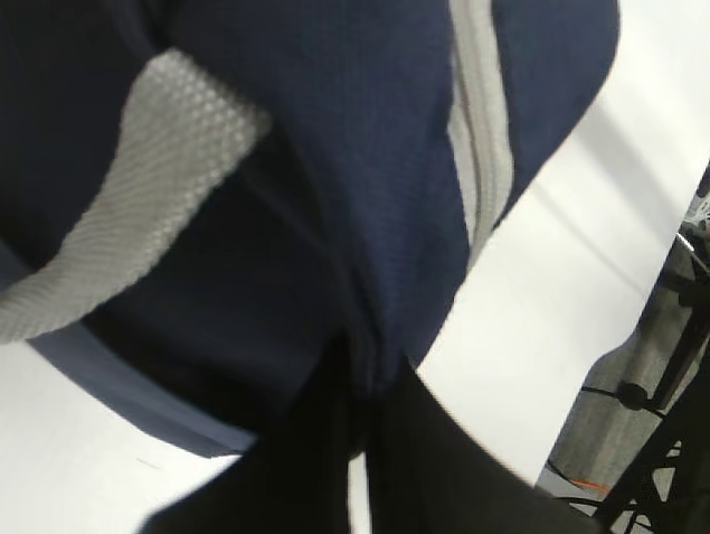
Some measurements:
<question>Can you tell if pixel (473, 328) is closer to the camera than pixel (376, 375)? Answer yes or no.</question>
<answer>no</answer>
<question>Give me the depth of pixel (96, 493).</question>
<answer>0.27 m</answer>
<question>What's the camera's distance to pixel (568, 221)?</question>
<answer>0.42 m</answer>
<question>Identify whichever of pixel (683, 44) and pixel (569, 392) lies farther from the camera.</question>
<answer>pixel (683, 44)</answer>
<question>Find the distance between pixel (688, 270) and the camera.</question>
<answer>1.58 m</answer>
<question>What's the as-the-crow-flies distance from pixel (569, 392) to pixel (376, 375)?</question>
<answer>0.36 m</answer>
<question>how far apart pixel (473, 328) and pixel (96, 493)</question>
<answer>0.24 m</answer>
